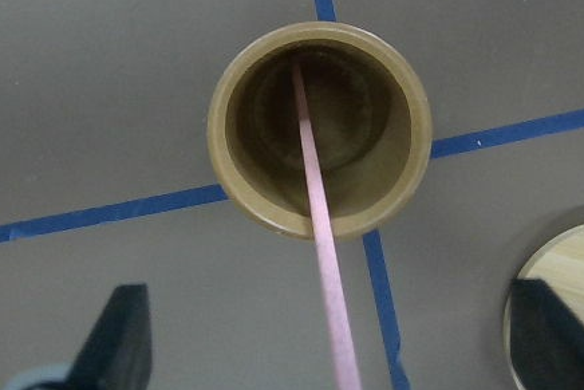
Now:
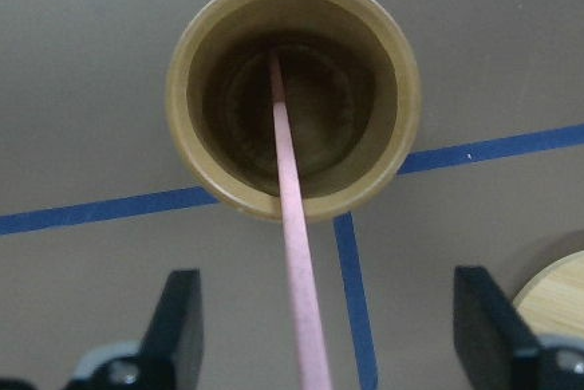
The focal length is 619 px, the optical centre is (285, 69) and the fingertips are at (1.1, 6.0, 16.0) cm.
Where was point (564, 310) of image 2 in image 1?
[566, 278]
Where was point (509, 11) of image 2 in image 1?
[515, 5]
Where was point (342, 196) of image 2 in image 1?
[367, 215]
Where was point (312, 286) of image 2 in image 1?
[343, 305]
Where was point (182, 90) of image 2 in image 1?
[221, 130]
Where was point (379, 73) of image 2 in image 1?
[394, 95]
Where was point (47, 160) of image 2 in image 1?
[93, 163]
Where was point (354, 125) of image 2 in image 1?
[372, 122]
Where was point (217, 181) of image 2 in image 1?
[256, 209]
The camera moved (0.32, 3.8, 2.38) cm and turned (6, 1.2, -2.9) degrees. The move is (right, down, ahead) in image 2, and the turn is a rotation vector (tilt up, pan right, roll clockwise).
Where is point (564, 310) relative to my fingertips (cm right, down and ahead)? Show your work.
In image 1: (566, 278)
Lens distortion: small
Corrected for the turn = (566, 278) rotated by (-6, -1.2, 2.9) degrees = (549, 365)
Shift in y = 365 - 310 = 55 px
Pixels from centre = 365 - 69 = 296 px
Depth = (focal length * move down - pixels from centre * move ahead) / shift = (619 * 3.8 - 296 * 2.38) / 55 = (2352.2 - 704.48) / 55 = 1647.72 / 55 = 30.0 cm
Right of the camera = (x - centre x) * depth / focal length = (564 - 285) * 30.0 / 619 = 13.5 cm
Down from the camera = (y - centre y) * depth / focal length = (310 - 69) * 30.0 / 619 = 11.7 cm
Offset = (right, down, depth) - fingertips = (13.5, 11.7, 30.0) - (1.1, 6.0, 16.0) = (12.4, 5.7, 14.0) cm
Between the fingers? no
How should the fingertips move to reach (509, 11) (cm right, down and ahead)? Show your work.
In image 1: (515, 5)
Lens distortion: small
Corrected for the turn = (515, 5) rotated by (-6, -1.2, 2.9) degrees = (501, 81)
Shift in y = 81 - 11 = 70 px
Pixels from centre = 81 - 69 = 12 px
Depth = (focal length * move down - pixels from centre * move ahead) / shift = (619 * 3.8 - 12 * 2.38) / 70 = (2352.2 - 28.56) / 70 = 2323.64 / 70 = 33.2 cm
Right of the camera = (x - centre x) * depth / focal length = (509 - 285) * 33.2 / 619 = 12.0 cm
Down from the camera = (y - centre y) * depth / focal length = (11 - 69) * 33.2 / 619 = -3.1 cm
Offset = (right, down, depth) - fingertips = (12.0, -3.1, 33.2) - (1.1, 6.0, 16.0) = (10.9, -9.1, 17.2) cm
Between the fingers? no
